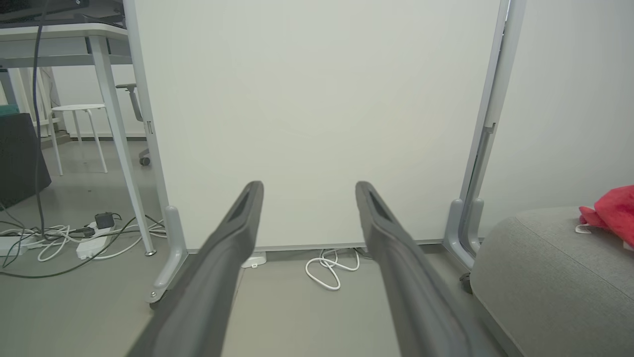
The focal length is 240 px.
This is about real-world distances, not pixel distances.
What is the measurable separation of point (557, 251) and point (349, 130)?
535 mm

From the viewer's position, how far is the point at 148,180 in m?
1.68

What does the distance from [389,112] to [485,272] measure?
48.6cm

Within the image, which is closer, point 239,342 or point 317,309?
point 239,342

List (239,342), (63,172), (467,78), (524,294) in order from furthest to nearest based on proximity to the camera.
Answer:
(63,172) → (467,78) → (239,342) → (524,294)

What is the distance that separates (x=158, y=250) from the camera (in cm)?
94.0

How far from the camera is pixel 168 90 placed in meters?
0.66

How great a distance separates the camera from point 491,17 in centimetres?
64.9

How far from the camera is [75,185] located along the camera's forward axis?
154.1 cm

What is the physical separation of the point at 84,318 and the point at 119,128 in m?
0.58

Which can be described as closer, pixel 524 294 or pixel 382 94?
pixel 524 294

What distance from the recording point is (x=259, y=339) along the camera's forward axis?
0.61m

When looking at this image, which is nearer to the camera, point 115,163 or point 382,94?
point 382,94

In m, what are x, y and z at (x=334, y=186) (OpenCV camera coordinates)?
(0.055, 0.050, 0.791)

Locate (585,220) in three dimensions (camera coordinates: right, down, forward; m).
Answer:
(0.538, 0.100, 0.460)

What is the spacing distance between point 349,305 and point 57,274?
100.9 cm

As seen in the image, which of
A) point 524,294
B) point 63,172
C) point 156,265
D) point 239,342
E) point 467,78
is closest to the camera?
point 524,294

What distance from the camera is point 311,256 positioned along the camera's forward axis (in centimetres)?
92.1

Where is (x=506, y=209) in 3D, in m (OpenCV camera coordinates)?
(0.696, 0.141, 0.874)

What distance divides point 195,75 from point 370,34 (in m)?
0.48

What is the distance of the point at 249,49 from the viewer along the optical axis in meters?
0.64

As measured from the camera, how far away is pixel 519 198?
0.86 m

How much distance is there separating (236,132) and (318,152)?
252 millimetres
